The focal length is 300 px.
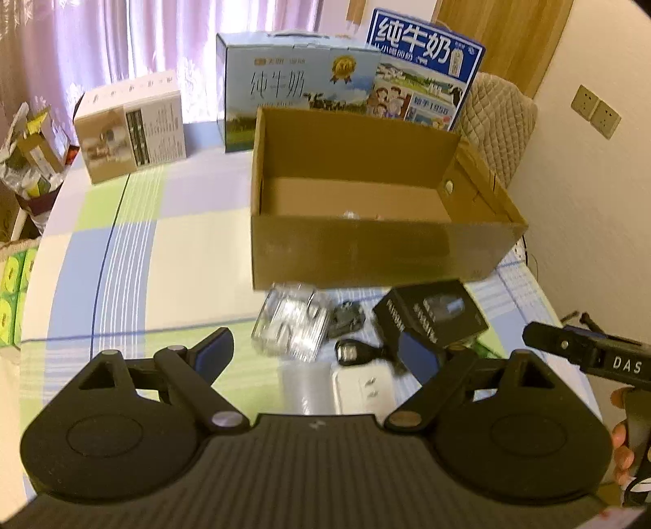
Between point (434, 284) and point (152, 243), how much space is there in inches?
14.22

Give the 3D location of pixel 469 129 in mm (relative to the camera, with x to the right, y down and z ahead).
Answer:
(408, -348, 689)

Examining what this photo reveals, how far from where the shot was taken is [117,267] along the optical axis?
334mm

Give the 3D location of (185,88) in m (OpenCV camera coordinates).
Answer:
(-0.618, -0.801, 1.161)

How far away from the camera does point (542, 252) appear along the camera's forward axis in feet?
2.692

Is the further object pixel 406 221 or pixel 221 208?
pixel 221 208

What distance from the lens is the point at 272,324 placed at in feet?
0.993

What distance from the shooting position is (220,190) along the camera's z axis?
446 millimetres

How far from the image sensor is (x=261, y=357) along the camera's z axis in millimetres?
306

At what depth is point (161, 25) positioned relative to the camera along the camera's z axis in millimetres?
867

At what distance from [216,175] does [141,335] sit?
0.285 m

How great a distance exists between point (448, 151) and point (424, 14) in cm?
39.0

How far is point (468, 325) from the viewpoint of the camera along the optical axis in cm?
30.6

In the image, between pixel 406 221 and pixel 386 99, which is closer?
pixel 406 221

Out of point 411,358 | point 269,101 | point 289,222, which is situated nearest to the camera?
point 411,358

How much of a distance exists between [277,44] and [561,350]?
499 millimetres

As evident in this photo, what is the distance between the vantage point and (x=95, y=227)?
361mm

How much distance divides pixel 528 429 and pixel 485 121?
2.820ft

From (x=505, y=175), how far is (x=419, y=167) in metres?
0.629

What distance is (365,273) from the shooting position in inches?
13.65

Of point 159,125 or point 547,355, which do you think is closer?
point 547,355

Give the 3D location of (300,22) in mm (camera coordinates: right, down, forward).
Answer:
(-76, -1042, 1038)

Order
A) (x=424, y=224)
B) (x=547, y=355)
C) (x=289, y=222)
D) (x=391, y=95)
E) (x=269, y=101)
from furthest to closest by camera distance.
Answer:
(x=391, y=95) > (x=269, y=101) > (x=547, y=355) > (x=424, y=224) > (x=289, y=222)
